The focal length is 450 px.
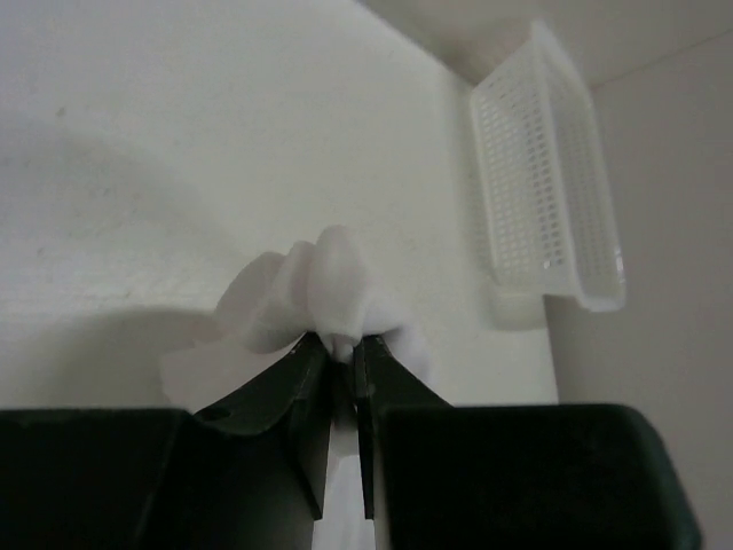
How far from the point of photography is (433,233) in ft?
1.55

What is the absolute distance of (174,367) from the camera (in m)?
0.24

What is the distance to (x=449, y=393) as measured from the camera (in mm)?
449

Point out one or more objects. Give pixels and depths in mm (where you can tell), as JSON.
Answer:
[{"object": "basket", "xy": [550, 172], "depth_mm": 501}, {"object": "shirt", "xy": [310, 288]}]

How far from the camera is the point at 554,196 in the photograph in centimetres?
49.5

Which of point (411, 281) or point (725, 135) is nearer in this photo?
point (411, 281)

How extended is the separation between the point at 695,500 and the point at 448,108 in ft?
2.02

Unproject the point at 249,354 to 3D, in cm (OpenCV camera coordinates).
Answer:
(-4.5, 3.0, 18.3)

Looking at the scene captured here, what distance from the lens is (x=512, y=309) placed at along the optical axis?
1.950 feet

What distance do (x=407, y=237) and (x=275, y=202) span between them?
0.16 m

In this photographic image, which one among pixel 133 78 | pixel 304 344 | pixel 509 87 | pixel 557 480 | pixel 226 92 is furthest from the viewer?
pixel 509 87

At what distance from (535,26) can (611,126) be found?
10.11 inches

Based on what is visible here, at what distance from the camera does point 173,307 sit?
0.827 ft

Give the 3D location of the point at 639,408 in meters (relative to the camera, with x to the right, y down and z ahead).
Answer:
(0.411, 0.185, 0.645)

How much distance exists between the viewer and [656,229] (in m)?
0.64

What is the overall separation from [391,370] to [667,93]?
0.76 m

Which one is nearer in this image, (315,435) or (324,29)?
(315,435)

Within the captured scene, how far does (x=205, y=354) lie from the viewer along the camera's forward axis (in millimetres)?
246
